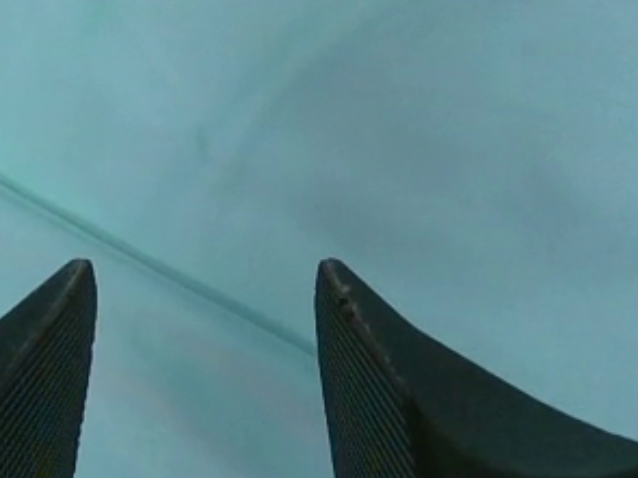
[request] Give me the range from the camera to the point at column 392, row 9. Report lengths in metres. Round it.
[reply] The distance from the camera to the point at column 392, row 9 is 0.21 metres.
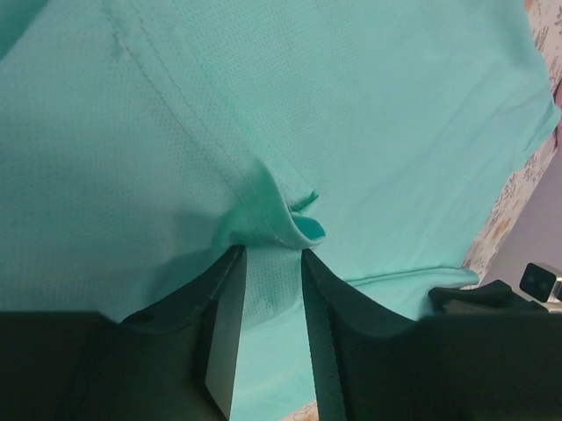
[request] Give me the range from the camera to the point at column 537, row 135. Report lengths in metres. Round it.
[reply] The distance from the camera to the point at column 537, row 135 is 0.40 metres.
